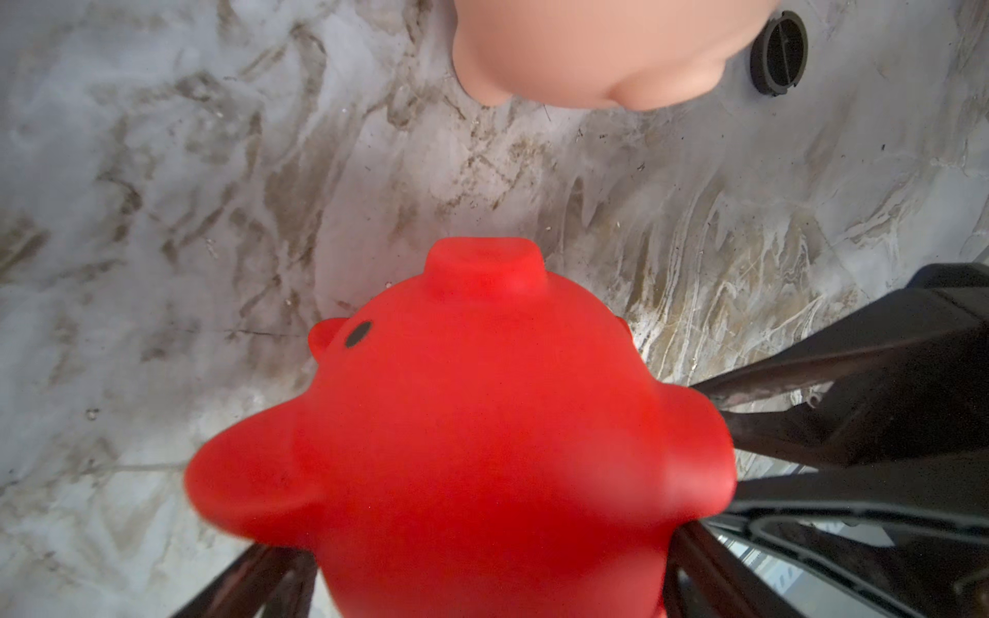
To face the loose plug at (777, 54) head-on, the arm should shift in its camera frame up.
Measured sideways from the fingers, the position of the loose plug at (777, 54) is fifteen centimetres right.
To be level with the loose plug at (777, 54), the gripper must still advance sixteen centimetres.
